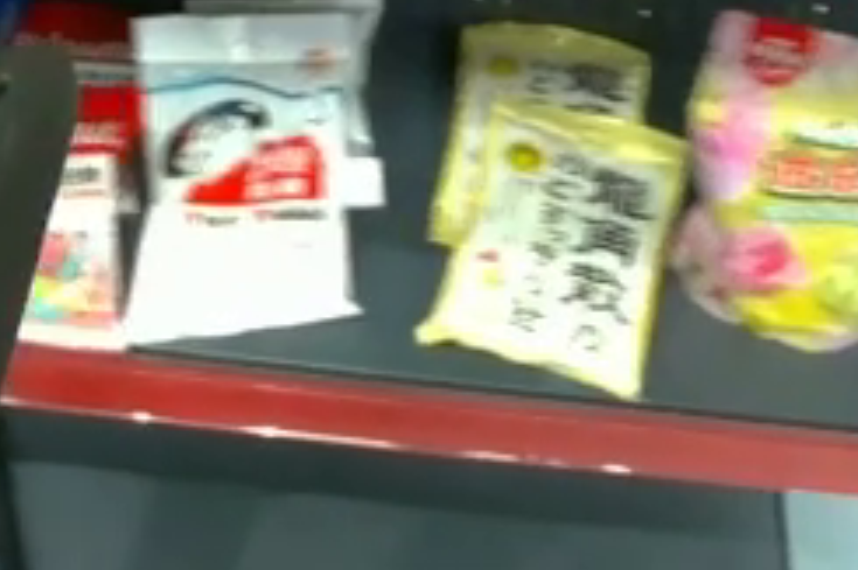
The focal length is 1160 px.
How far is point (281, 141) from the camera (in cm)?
74.4
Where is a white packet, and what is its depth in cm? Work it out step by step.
Location: (243, 236)
Opposite edges: (241, 15), (241, 330)
Span in pixels = 330 - 15 = 315 px
Real span ≈ 21.3 cm
Distance from the camera = focal length · real span / span in pixels = 1160 · 21.3 / 315 = 78.4 cm
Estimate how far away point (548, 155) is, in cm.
76.8
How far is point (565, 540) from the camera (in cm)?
102.4
